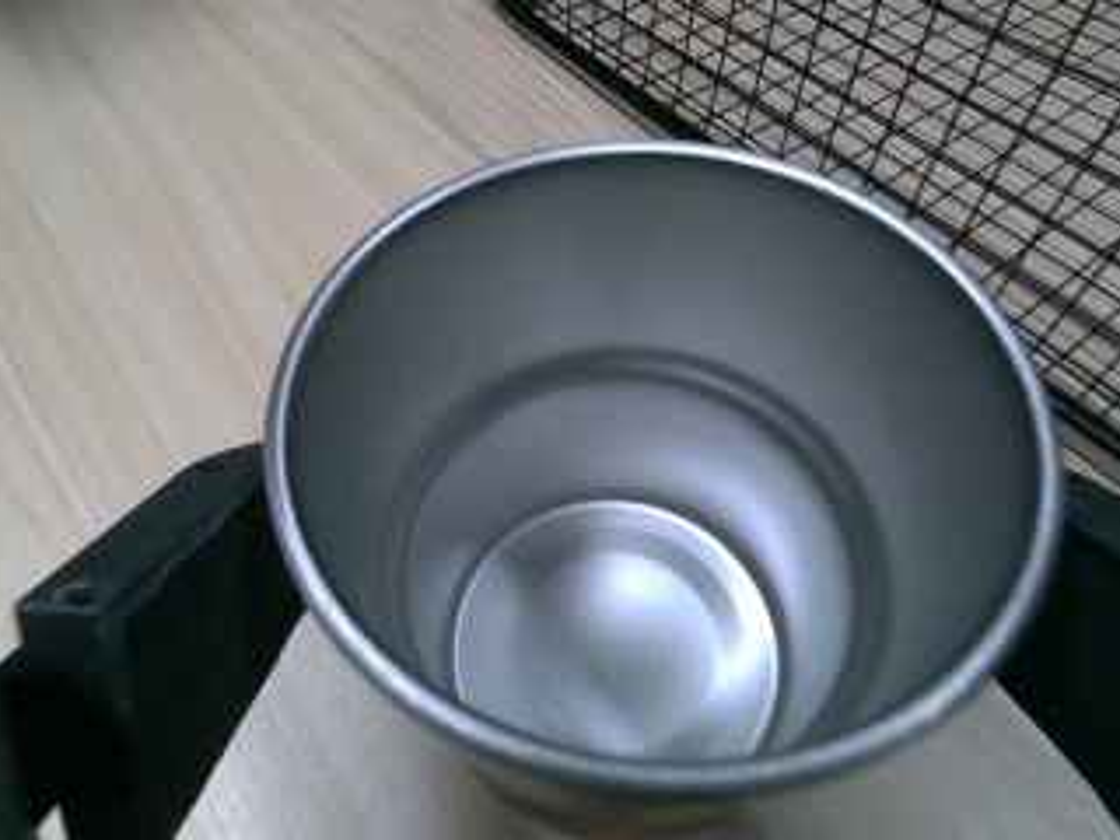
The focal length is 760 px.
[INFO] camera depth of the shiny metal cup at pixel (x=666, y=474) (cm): 12
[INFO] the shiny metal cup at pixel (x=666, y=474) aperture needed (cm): 7
